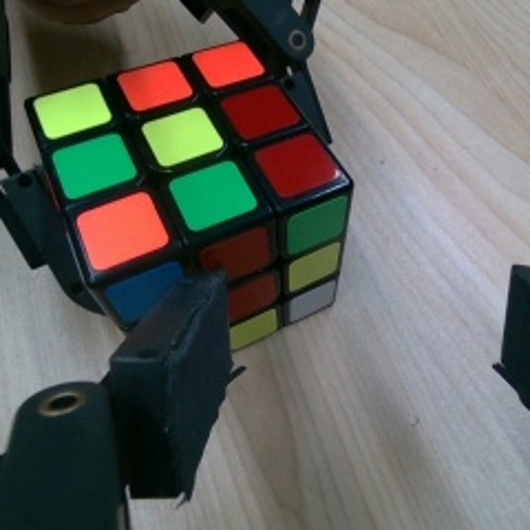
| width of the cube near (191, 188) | 5.6 cm |
